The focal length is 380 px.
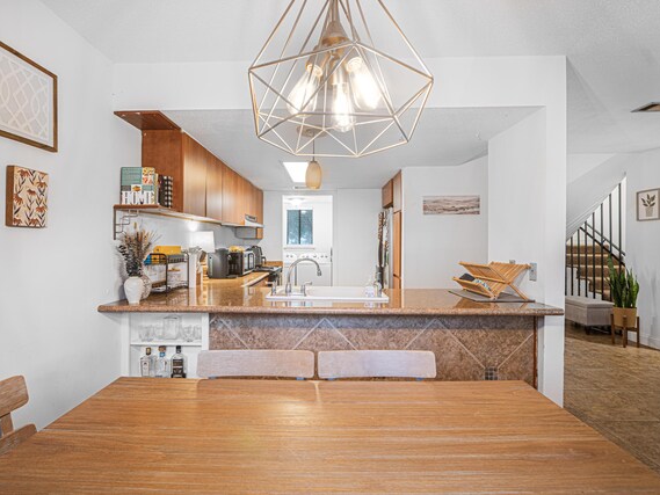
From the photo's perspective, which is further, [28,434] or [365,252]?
[365,252]

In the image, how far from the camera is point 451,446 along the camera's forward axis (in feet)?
3.19

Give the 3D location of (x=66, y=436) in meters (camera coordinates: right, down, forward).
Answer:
(-0.69, 0.50, 1.01)

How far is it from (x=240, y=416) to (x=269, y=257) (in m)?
5.20

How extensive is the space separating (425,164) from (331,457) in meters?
3.69

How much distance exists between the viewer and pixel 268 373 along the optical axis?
1508 millimetres

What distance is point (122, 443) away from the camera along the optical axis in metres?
0.98

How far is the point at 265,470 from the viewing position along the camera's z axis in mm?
877

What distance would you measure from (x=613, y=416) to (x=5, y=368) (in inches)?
145

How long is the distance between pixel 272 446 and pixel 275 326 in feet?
4.36

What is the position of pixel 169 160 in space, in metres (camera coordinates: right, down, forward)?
(-1.14, -0.62, 2.72)

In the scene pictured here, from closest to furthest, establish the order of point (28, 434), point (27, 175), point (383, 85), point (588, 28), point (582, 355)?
point (383, 85)
point (28, 434)
point (27, 175)
point (588, 28)
point (582, 355)

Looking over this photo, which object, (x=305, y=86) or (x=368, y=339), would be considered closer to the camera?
(x=305, y=86)

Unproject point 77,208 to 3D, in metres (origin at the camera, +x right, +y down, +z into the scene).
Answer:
(-1.33, -0.21, 2.02)

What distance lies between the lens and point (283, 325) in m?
2.29

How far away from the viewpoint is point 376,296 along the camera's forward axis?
246cm

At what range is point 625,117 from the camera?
3.30m

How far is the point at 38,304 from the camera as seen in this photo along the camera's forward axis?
1.77m

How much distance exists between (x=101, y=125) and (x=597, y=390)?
13.8 feet

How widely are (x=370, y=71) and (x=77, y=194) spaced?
1755mm

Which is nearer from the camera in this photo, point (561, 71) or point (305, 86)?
point (305, 86)

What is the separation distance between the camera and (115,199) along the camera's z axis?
2380mm

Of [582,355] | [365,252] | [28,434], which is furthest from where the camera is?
[365,252]
